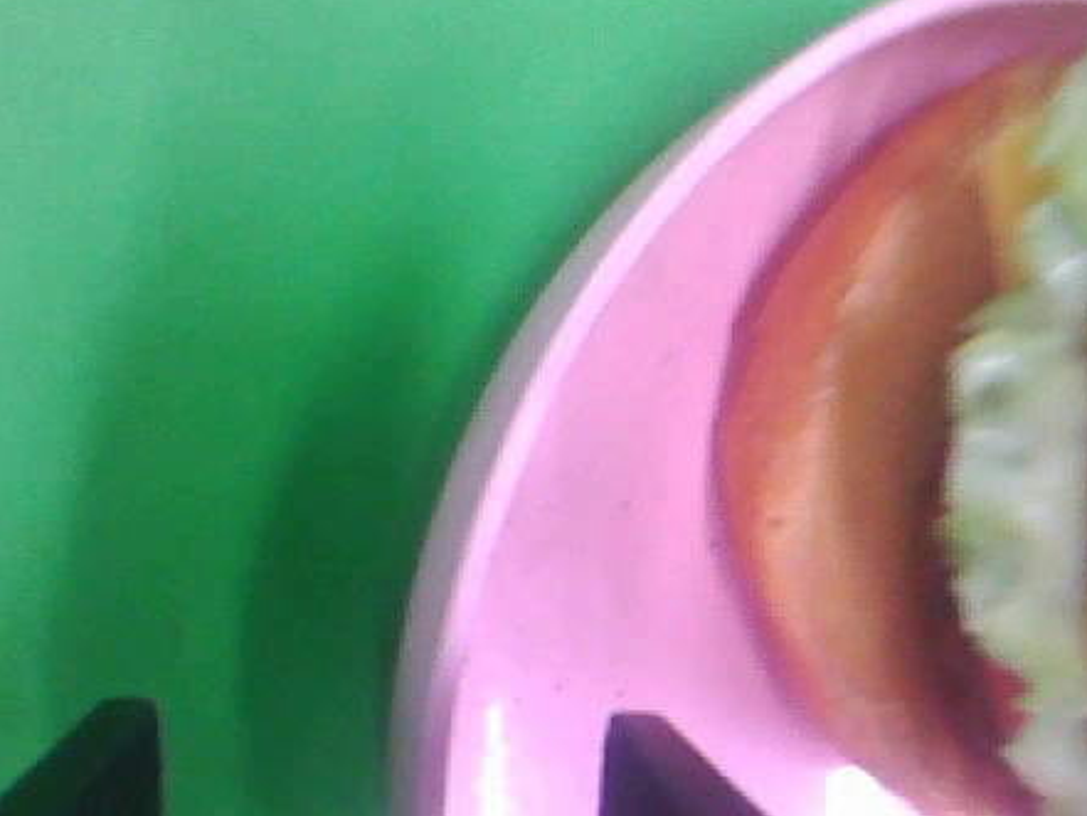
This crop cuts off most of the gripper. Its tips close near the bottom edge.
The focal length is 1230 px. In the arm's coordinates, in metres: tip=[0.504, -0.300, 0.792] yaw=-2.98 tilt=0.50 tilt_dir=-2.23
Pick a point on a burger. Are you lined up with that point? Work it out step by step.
Burger: pixel (984, 496)
Going straight down, the gripper lands at: (313, 739)
Error right in the image ≈ 0.063 m
Error up in the image ≈ 0.029 m
Image right, in the arm's axes = (cos(yaw), sin(yaw)) = (cos(-2.98), sin(-2.98)) = (-0.987, -0.161)
Image up, in the arm's axes = (-sin(yaw), cos(yaw)) = (0.161, -0.987)
Move = error right * image right + error up * image up = 0.063 * (-0.987, -0.161) + 0.029 * (0.161, -0.987) = (-0.058, -0.039) m
New position = tip + move = (0.504, -0.300) + (-0.058, -0.039) = (0.446, -0.339) m
Distance to move = sqrt((-0.058)^2 + (-0.039)^2) = 0.070 m
Lined up (within 0.02 m)? 0.070 >= 0.02, so no
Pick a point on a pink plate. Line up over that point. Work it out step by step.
Pink plate: pixel (553, 644)
Going straight down, the gripper lands at: (313, 739)
Error right in the image ≈ 0.027 m
Error up in the image ≈ 0.011 m
Image right, in the arm's axes = (cos(yaw), sin(yaw)) = (cos(-2.98), sin(-2.98)) = (-0.987, -0.161)
Image up, in the arm's axes = (-sin(yaw), cos(yaw)) = (0.161, -0.987)
Move = error right * image right + error up * image up = 0.027 * (-0.987, -0.161) + 0.011 * (0.161, -0.987) = (-0.025, -0.015) m
New position = tip + move = (0.504, -0.300) + (-0.025, -0.015) = (0.479, -0.315) m
Distance to move = sqrt((-0.025)^2 + (-0.015)^2) = 0.029 m
Lined up before moving (within 0.02 m)? 0.029 >= 0.02, so no
